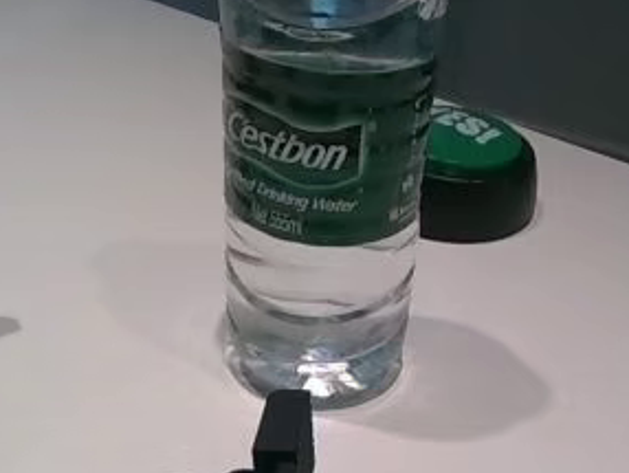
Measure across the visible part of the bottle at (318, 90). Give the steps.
Actual span ≈ 5.5 cm
Opposite edges: (225, 90), (432, 90)
Apparent span = 432 - 225 = 207 px
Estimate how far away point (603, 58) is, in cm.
75.2
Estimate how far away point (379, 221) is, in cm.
24.8
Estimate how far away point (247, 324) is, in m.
0.275
